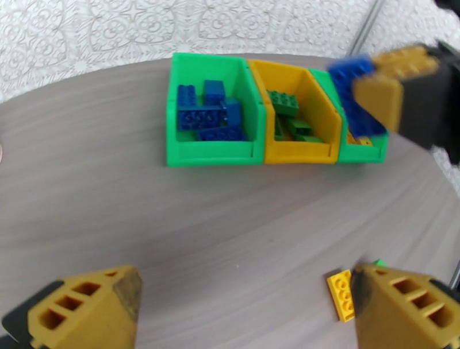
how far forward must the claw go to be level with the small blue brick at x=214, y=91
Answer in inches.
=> 12.6
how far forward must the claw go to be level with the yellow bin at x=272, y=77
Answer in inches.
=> 14.3
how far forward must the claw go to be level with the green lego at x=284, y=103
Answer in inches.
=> 12.3
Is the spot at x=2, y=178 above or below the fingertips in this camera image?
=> above
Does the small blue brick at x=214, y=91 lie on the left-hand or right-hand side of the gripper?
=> left
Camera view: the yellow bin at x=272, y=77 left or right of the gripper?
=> right
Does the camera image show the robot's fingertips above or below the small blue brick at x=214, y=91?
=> below
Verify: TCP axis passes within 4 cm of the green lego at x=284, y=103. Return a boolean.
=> false
